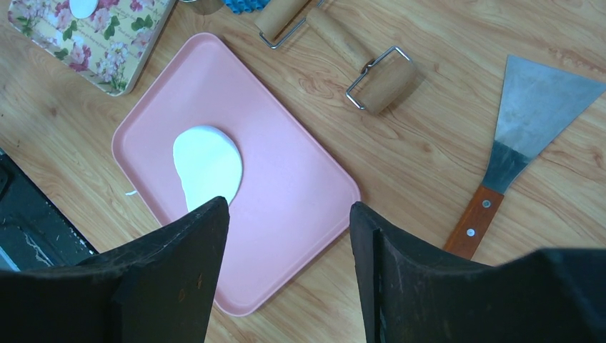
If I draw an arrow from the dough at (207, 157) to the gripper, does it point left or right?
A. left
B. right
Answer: B. right
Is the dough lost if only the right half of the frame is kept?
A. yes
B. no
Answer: A. yes
